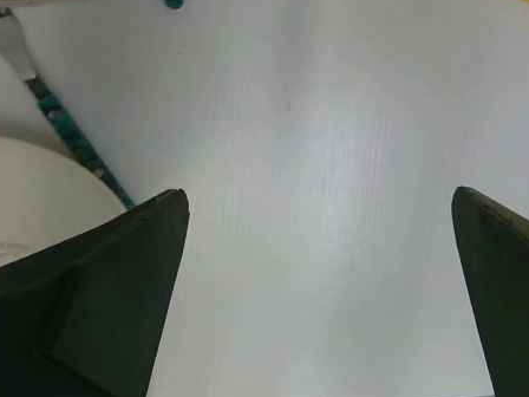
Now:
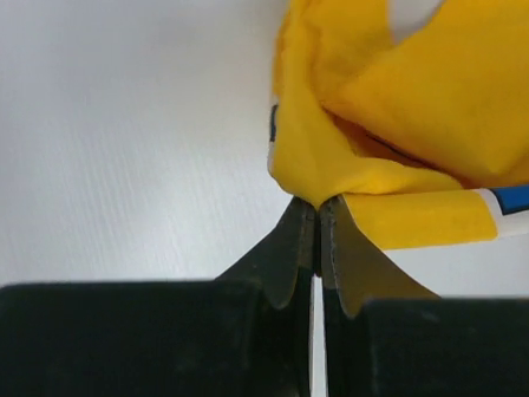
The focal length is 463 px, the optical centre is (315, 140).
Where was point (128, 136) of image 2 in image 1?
out of view
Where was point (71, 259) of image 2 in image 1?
[271, 7]
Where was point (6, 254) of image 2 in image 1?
out of view
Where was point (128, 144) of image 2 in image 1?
out of view
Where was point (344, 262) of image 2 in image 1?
on the gripper
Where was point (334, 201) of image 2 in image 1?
on the gripper
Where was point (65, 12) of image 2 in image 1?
out of view
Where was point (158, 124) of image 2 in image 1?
out of view
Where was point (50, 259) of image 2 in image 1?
out of view
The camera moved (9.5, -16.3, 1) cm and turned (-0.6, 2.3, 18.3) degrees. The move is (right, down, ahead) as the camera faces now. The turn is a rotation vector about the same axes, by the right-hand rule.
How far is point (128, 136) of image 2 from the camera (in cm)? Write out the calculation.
Match in image 1: out of view, so can't triangulate
Depth by eye ≈ 32.0 cm
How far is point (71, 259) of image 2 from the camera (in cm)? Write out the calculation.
Match in image 1: (271, 7)
Lens distortion: small
Without the rotation = (271, 7) rotated by (0.6, -2.3, -18.3) degrees = (212, 25)
Shift in y = 25 - 259 = -234 px
Pixels from centre = 25 - 140 = -115 px
Depth = (focal length × move down - pixels from centre × move ahead) / shift = (463 × (-16.3) - (-115) × 1) / (-234) = (-7546.9 - (-115)) / (-234) = -7431.9 / (-234) = 31.8 cm
